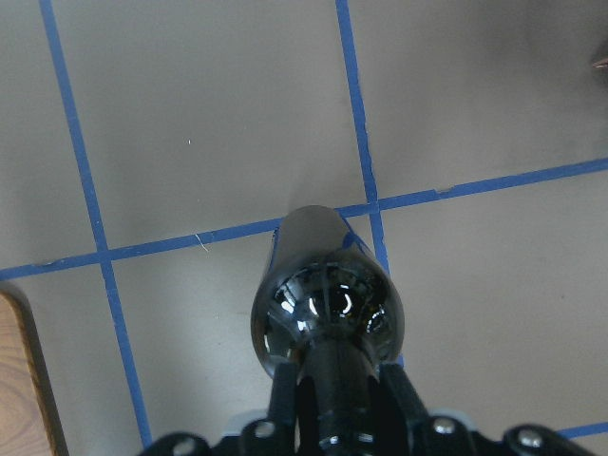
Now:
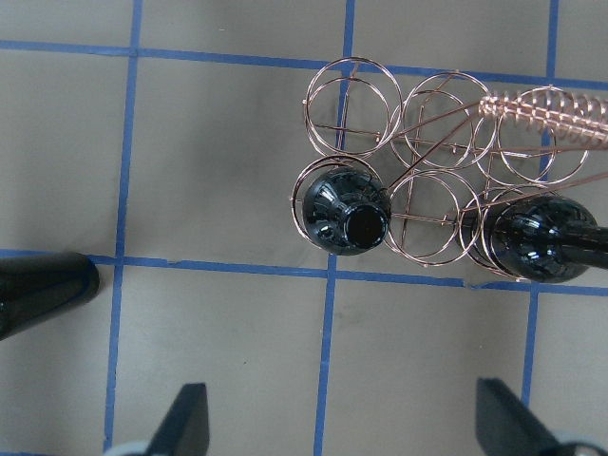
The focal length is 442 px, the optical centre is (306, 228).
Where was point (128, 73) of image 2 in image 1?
out of view
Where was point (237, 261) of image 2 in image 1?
[527, 169]
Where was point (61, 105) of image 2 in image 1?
[249, 18]
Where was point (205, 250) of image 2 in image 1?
[483, 164]
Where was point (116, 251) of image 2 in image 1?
[367, 195]
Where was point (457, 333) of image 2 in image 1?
out of view
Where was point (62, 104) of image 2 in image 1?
[250, 15]
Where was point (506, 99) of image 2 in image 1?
out of view
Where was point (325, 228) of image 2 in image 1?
out of view
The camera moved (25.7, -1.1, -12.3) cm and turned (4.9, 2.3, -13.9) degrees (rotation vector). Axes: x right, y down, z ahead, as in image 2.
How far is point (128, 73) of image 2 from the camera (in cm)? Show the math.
Match in image 1: out of view, so can't triangulate
Depth ~ 50.2 cm
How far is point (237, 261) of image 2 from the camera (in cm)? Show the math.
Match in image 1: (527, 169)
Lens distortion: small
Corrected for the turn = (527, 169) rotated by (-4.9, -2.3, 13.9) degrees = (508, 259)
Disparity in x = 508 - 237 = 271 px
Pixels from centre = 508 - 306 = 202 px
Depth = (focal length * move right - pixels from centre * move ahead) / disparity = (442 * 25.7 - 202 * (-12.3)) / 271 = (11359.4 - (-2484.6)) / 271 = 13844 / 271 = 51.1 cm
